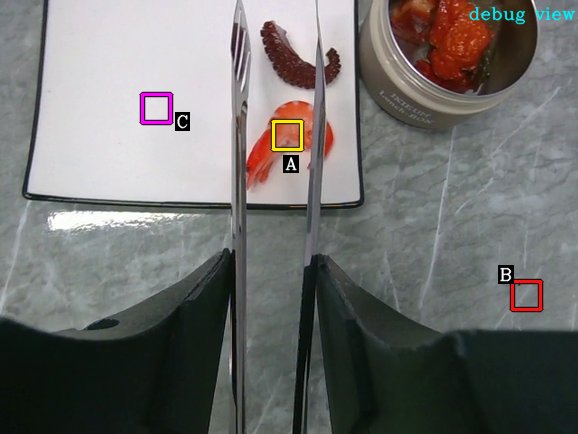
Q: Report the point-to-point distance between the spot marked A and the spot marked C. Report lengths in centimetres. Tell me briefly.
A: About 9.1 centimetres, straight-line.
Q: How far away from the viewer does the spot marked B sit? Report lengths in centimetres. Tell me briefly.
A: The depth is 27.4 centimetres.
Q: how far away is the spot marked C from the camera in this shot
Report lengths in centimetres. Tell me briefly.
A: About 23.8 centimetres.
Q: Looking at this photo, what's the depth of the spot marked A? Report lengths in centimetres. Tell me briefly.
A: The camera is 23.8 centimetres from the spot marked A.
